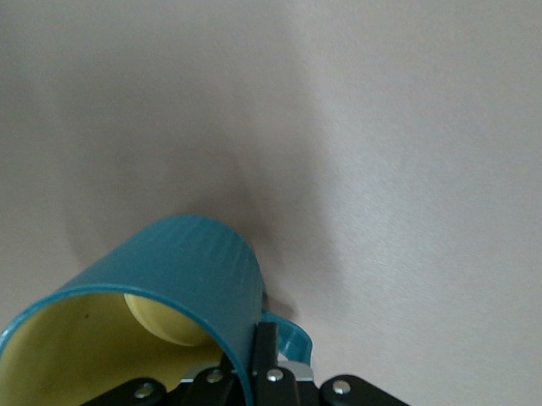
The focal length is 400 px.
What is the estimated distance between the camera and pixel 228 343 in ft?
0.38

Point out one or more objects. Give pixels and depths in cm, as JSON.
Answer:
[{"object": "cup", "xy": [142, 290], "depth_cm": 11.5}]

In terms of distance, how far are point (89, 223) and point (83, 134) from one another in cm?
4.7

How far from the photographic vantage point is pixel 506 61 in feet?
0.64

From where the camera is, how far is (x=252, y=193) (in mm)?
210

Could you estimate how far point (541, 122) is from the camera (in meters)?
0.20

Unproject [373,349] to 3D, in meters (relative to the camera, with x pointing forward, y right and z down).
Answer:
(0.216, 0.056, 0.079)

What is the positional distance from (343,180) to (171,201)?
9.1 centimetres

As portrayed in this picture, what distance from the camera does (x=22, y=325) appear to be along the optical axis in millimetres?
126

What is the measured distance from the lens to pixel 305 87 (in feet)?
0.66

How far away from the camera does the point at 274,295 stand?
21.5 centimetres

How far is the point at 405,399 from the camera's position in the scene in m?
0.22

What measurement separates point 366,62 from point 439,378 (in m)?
0.17

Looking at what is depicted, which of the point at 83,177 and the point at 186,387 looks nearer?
the point at 186,387

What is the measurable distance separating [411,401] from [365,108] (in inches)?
6.34

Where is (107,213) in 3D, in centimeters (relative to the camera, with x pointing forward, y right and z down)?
(21.5, -8.7, 0.6)

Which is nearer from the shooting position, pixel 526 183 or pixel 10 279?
pixel 526 183

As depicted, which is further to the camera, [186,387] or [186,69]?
[186,69]
